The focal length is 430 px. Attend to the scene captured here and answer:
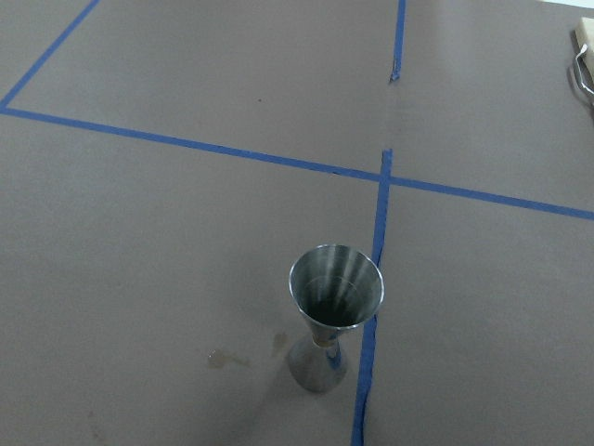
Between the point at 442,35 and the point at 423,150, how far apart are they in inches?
8.76

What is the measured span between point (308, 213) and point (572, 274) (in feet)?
0.75

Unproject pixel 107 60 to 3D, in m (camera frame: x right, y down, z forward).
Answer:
(-0.222, -0.192, 0.502)

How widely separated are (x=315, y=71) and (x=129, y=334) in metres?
0.36

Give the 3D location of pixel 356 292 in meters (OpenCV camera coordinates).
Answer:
(0.033, 0.038, 0.243)

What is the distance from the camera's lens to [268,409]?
290 mm

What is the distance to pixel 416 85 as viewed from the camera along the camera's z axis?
0.50m

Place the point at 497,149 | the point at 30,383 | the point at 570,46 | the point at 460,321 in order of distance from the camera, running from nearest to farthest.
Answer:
the point at 30,383, the point at 460,321, the point at 497,149, the point at 570,46

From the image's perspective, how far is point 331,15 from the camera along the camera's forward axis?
58.2cm

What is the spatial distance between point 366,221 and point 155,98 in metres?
0.27

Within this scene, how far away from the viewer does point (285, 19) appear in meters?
0.57

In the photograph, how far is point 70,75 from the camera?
48.3 centimetres

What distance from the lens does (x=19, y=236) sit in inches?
14.16

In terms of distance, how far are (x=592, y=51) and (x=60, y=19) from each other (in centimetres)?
66.9

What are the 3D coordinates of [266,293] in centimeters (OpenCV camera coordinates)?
(-2.4, 5.3, 34.0)

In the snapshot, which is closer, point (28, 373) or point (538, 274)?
point (28, 373)

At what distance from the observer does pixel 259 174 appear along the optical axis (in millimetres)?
413

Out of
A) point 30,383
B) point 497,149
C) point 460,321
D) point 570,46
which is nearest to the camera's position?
point 30,383

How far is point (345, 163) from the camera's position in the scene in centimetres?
42.6

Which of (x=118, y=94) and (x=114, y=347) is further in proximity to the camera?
(x=118, y=94)

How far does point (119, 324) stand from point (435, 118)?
0.37 meters

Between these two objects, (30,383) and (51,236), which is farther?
(51,236)

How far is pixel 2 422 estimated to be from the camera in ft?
0.91
